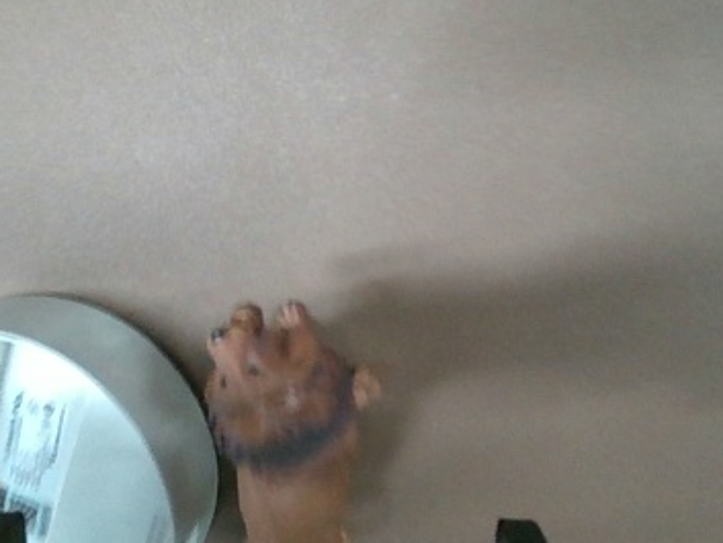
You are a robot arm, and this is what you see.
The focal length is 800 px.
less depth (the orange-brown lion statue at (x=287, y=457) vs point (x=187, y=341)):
The orange-brown lion statue at (x=287, y=457)
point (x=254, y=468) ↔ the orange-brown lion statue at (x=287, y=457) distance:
0.9 cm
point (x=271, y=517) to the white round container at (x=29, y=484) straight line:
9.6 cm
